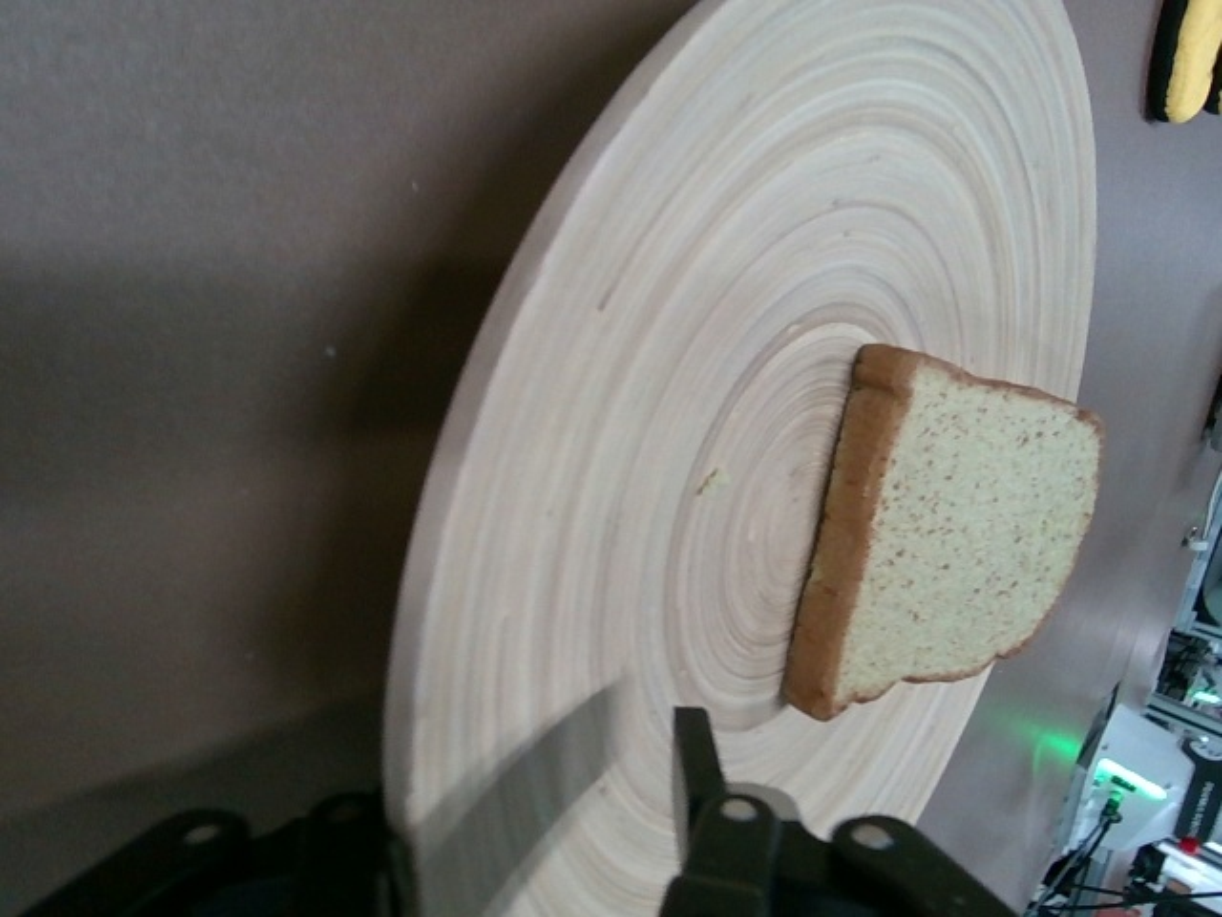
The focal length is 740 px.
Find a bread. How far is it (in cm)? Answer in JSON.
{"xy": [965, 476], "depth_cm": 23.7}
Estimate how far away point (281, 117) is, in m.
0.104
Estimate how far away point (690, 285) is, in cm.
14.2
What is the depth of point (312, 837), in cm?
10.8
